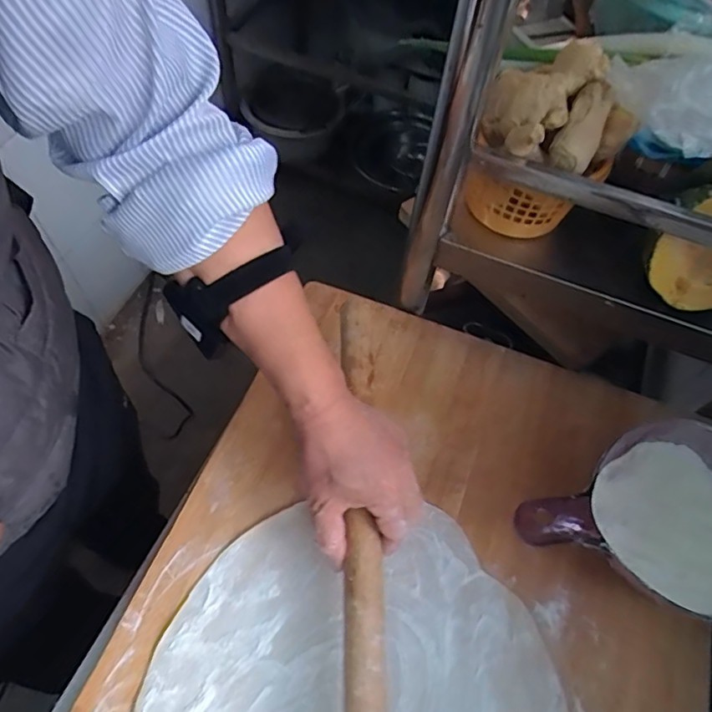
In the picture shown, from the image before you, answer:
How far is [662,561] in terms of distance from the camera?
17.80 inches

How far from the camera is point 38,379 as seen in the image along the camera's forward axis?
332mm

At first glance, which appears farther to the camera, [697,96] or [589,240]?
[589,240]

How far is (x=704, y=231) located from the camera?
0.410m

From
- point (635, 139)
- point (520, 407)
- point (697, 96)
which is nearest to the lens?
point (697, 96)

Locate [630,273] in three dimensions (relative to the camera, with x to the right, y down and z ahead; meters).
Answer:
(0.245, -0.074, 0.486)

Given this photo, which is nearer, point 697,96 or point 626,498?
point 697,96

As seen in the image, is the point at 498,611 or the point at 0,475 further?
the point at 498,611

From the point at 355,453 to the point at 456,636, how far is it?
18.4cm

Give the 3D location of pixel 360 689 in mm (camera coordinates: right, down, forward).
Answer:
(3, 228, 371)

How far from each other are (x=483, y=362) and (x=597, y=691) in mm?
304

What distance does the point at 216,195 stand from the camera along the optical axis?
1.192 feet

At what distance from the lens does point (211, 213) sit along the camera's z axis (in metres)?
0.365

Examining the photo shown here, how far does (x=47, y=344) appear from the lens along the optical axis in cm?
34.7

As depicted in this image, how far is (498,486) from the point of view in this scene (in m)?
0.515

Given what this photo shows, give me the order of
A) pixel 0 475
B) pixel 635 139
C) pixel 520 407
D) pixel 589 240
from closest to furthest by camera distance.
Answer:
pixel 0 475 < pixel 635 139 < pixel 589 240 < pixel 520 407

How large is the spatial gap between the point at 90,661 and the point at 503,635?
0.333m

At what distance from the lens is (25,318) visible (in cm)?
33.5

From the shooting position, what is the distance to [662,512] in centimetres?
47.4

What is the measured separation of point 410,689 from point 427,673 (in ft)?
0.058

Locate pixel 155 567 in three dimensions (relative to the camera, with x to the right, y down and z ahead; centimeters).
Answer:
(-17.1, 18.1, 46.4)

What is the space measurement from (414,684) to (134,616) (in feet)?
0.761

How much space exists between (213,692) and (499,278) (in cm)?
42.7
